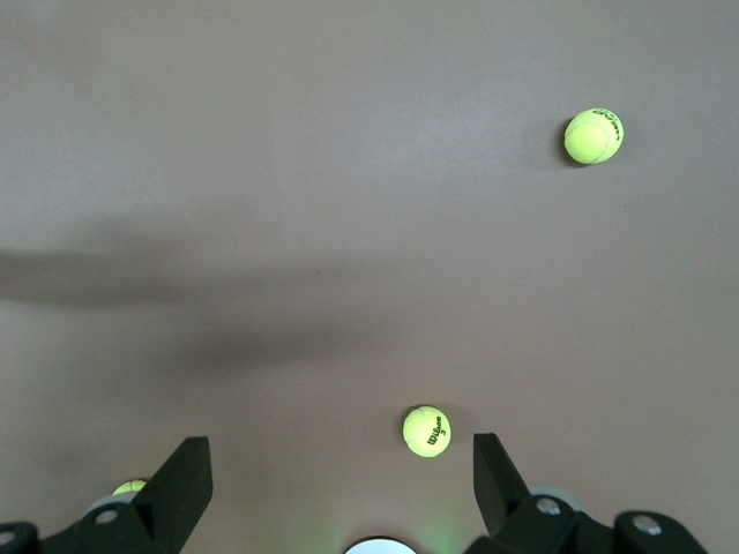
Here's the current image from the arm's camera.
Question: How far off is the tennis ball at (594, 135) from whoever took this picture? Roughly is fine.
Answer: Roughly 54 centimetres.

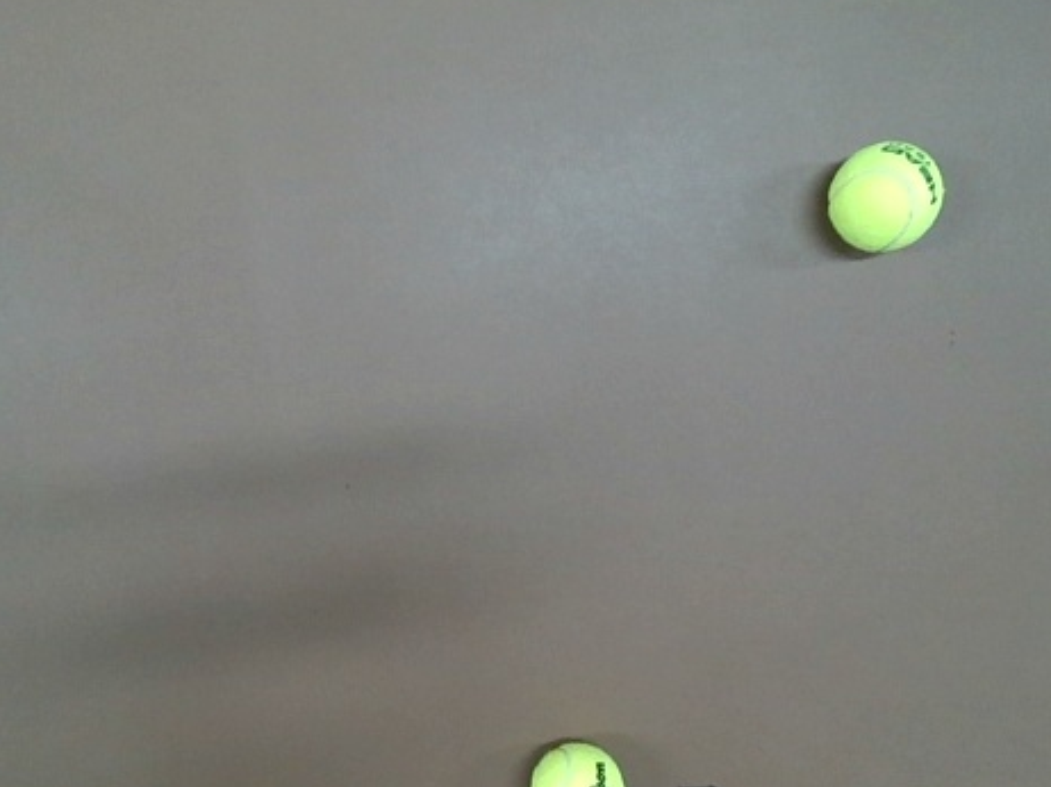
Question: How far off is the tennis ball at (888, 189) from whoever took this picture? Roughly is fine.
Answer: Roughly 53 centimetres.

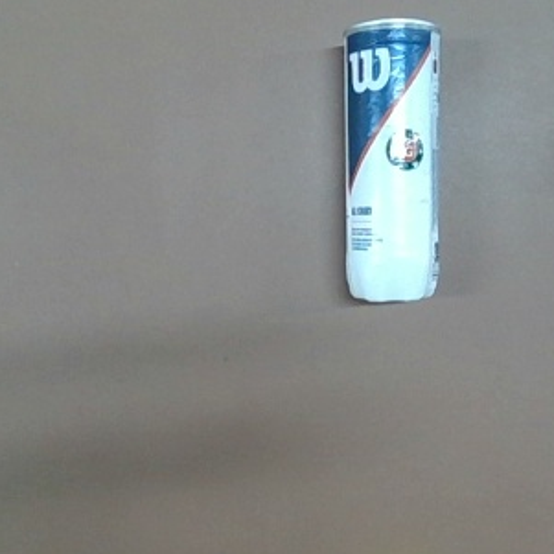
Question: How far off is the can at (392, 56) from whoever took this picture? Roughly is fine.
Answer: Roughly 53 centimetres.

